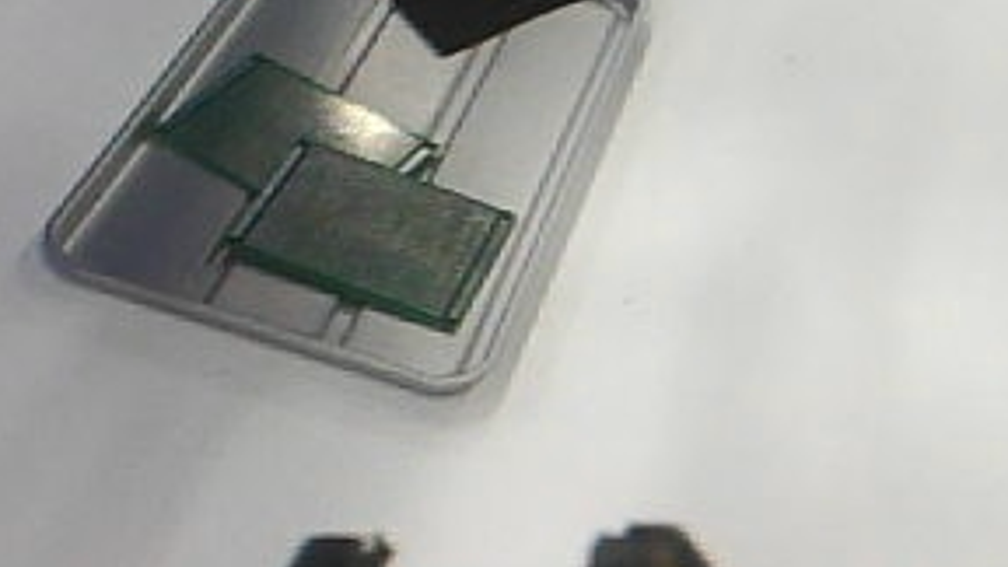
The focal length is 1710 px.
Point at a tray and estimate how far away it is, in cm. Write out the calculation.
Pixel: (519, 117)
Endpoints: (167, 74), (570, 213)
Size in the image = √((570 − 167)² + (213 − 74)²) = 426 px
Physical size ≈ 15.0 cm
Depth = focal length × physical size ÷ size in the image = 1710 × 15.0 ÷ 426 = 60.2 cm
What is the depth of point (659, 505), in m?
0.497
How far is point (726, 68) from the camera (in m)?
0.661
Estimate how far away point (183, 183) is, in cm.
56.9
